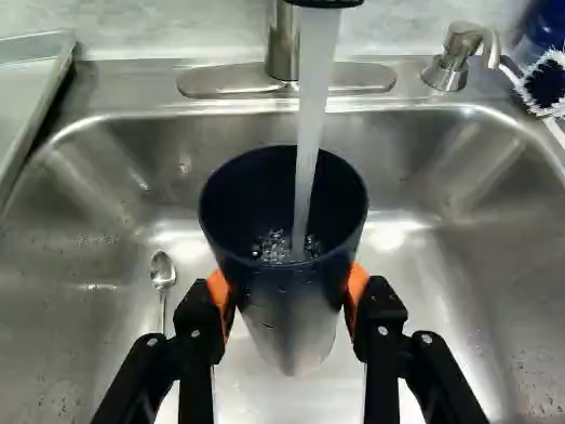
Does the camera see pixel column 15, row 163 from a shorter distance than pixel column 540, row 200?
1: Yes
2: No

1: Yes

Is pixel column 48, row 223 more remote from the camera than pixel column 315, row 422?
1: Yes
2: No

2: No

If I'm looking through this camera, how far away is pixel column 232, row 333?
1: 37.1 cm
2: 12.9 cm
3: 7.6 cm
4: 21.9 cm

1: 37.1 cm

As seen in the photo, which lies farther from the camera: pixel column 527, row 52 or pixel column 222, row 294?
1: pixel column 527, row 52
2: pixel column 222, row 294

1: pixel column 527, row 52

